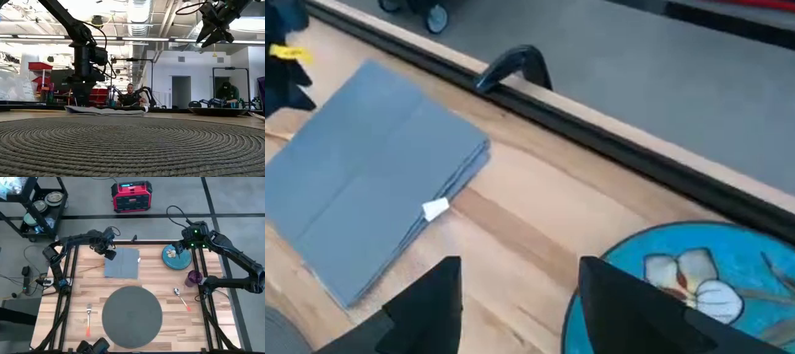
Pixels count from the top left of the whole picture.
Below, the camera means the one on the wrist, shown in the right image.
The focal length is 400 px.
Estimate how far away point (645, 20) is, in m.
1.442
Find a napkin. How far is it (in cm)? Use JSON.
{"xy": [368, 187], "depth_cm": 46.4}
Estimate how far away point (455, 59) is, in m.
0.494
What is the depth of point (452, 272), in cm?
9.4
